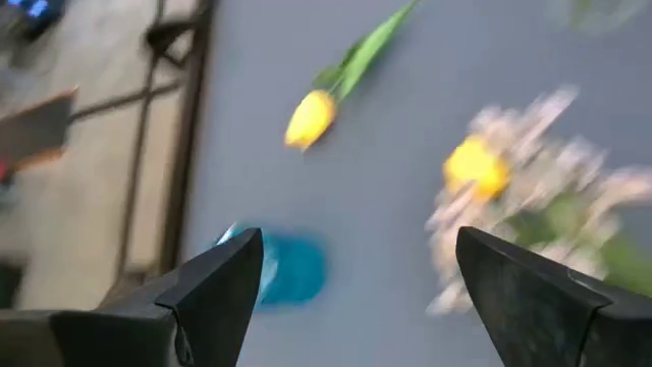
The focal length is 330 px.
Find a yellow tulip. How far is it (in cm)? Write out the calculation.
Pixel: (313, 116)
Endpoints: (296, 110), (323, 131)
Apparent size = sqrt((323 - 296)^2 + (131 - 110)^2) = 34 px
Real size: about 3.3 cm
Depth = focal length * real size / apparent size = 330 * 3.3 / 34 = 32.0 cm
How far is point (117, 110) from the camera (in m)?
1.981
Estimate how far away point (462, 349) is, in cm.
23.3
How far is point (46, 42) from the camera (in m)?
2.616
